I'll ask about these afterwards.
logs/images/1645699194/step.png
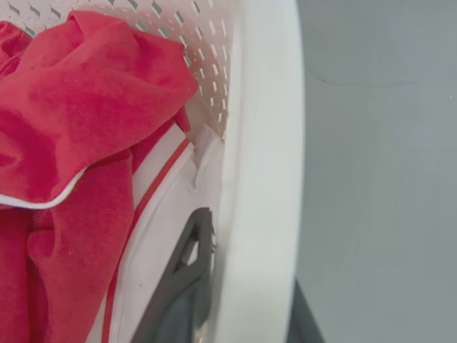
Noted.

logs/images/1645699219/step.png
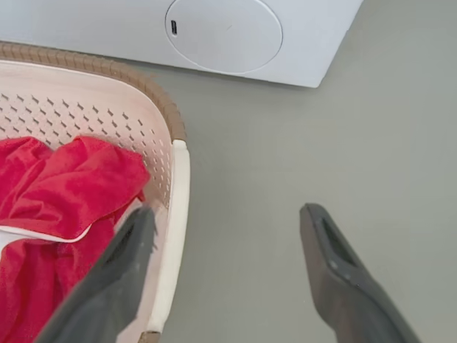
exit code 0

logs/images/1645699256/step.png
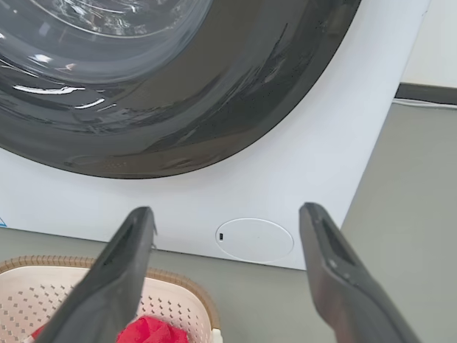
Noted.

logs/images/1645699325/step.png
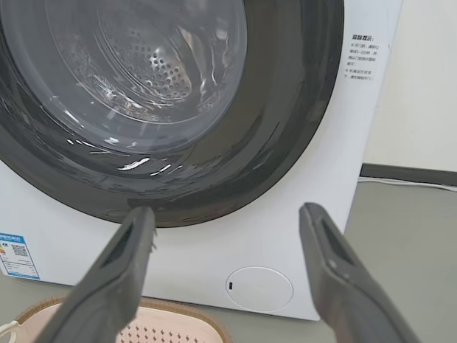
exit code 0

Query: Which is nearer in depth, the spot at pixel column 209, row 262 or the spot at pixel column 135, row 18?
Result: the spot at pixel column 135, row 18
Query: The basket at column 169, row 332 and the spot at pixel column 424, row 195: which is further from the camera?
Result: the spot at pixel column 424, row 195
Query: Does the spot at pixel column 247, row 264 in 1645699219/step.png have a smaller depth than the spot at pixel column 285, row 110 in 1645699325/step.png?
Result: yep
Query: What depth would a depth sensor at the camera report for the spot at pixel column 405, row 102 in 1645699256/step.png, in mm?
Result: 994 mm
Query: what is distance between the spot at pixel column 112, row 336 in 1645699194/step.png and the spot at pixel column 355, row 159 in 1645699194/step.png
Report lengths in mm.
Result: 173 mm
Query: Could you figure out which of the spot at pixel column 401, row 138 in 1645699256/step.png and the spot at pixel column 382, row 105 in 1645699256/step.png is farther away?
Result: the spot at pixel column 401, row 138 in 1645699256/step.png
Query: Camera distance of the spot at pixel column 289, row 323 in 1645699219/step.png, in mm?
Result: 302 mm
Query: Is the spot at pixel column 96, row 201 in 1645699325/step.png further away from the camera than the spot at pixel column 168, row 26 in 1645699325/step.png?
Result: yep
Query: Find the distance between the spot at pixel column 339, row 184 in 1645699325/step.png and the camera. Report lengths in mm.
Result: 511 mm
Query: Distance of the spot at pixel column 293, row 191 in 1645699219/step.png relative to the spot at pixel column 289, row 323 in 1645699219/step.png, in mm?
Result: 119 mm
